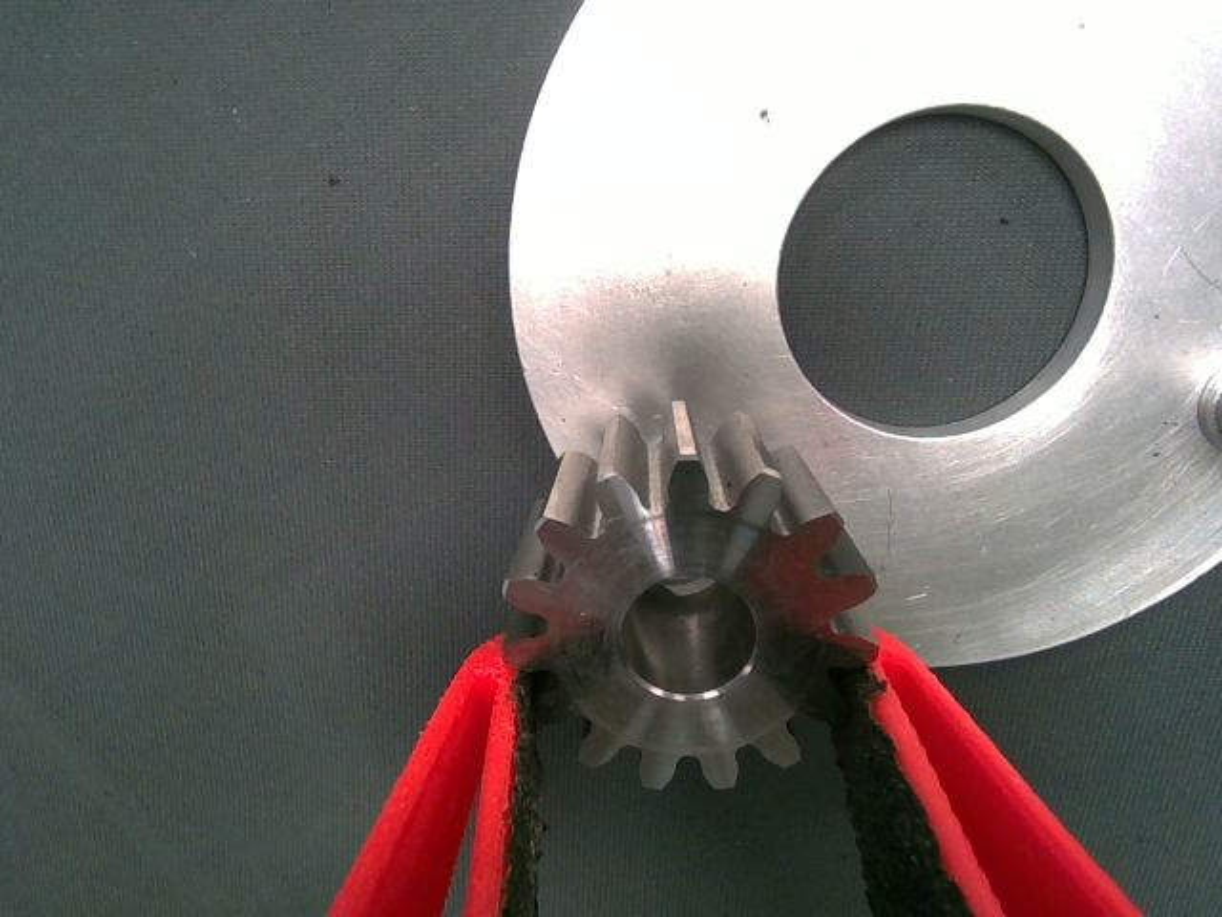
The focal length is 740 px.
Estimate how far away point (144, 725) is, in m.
0.16
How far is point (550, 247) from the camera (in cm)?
11.5
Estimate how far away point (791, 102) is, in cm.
10.6
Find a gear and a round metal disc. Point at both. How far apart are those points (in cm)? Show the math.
Gear: at (684, 572), depth ≈ 7.8 cm
Round metal disc: at (1020, 526), depth ≈ 12.3 cm
Difference across the image ≈ 6.1 cm
Depth difference = 12.3 - 7.8 = 4.5 cm
Total distance = √(difference across the image² + depth difference²) = √(6.1² + 4.5²) = 7.6 cm
